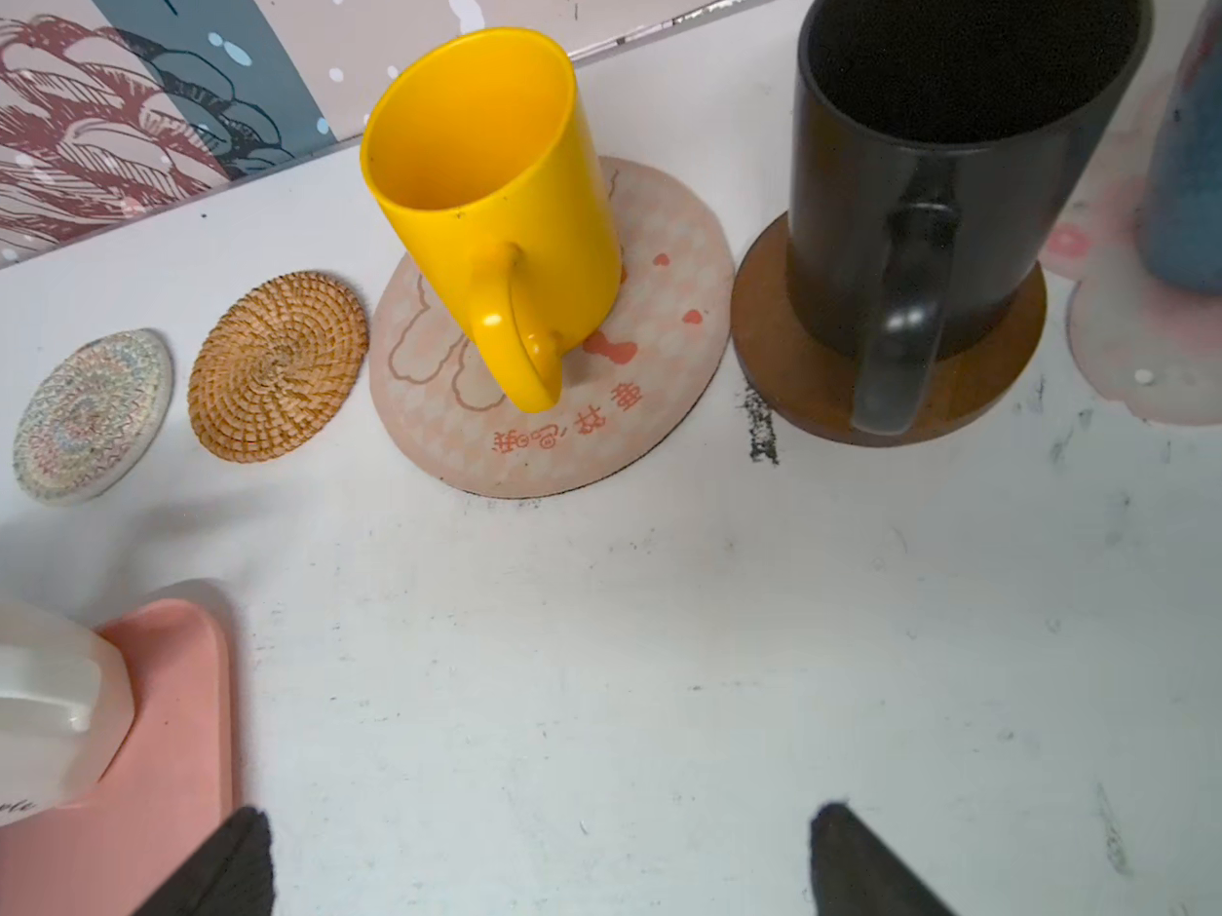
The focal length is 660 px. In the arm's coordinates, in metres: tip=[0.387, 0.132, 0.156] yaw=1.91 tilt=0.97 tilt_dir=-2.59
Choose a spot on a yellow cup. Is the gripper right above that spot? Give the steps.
Yellow cup: at (480, 169)
Where the gripper would land: (661, 826)
Error right in the picture ≈ -0.045 m
Error up in the picture ≈ 0.228 m
Picture right, in the arm's axes = (cos(yaw), sin(yaw)) = (cos(1.91), sin(1.91)) = (-0.333, 0.943)
Picture up, in the arm's axes = (-sin(yaw), cos(yaw)) = (-0.943, -0.333)
Move = error right × picture right + error up × picture up = -0.045 × (-0.333, 0.943) + 0.228 × (-0.943, -0.333) = (-0.200, -0.118) m
Target = tip + move = (0.387, 0.132) + (-0.200, -0.118) = (0.187, 0.014) m
Distance to move = √((-0.200)² + (-0.118)²) = 0.232 m
Lined up (within 0.02 m)? 0.232 ≥ 0.02, so no
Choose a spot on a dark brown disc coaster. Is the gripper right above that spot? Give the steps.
Dark brown disc coaster: at (799, 371)
Where the gripper would land: (661, 826)
Error right in the picture ≈ 0.069 m
Error up in the picture ≈ 0.144 m
Picture right, in the arm's axes = (cos(yaw), sin(yaw)) = (cos(1.91), sin(1.91)) = (-0.333, 0.943)
Picture up, in the arm's axes = (-sin(yaw), cos(yaw)) = (-0.943, -0.333)
Move = error right × picture right + error up × picture up = 0.069 × (-0.333, 0.943) + 0.144 × (-0.943, -0.333) = (-0.159, 0.017) m
Target = tip + move = (0.387, 0.132) + (-0.159, 0.017) = (0.228, 0.149) m
Distance to move = √((-0.159)² + 0.017²) = 0.160 m
Lined up (within 0.02 m)? 0.160 ≥ 0.02, so no
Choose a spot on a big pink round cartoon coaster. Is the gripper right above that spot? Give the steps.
Big pink round cartoon coaster: at (636, 376)
Where the gripper would land: (661, 826)
Error right in the picture ≈ 0.005 m (measured parallel to the ground, though from here the point appears left of the landing spot)
Error up in the picture ≈ 0.159 m
Picture right, in the arm's axes = (cos(yaw), sin(yaw)) = (cos(1.91), sin(1.91)) = (-0.333, 0.943)
Picture up, in the arm's axes = (-sin(yaw), cos(yaw)) = (-0.943, -0.333)
Move = error right × picture right + error up × picture up = 0.005 × (-0.333, 0.943) + 0.159 × (-0.943, -0.333) = (-0.152, -0.048) m
Target = tip + move = (0.387, 0.132) + (-0.152, -0.048) = (0.235, 0.084) m
Distance to move = √((-0.152)² + (-0.048)²) = 0.159 m
Lined up (within 0.02 m)? 0.159 ≥ 0.02, so no
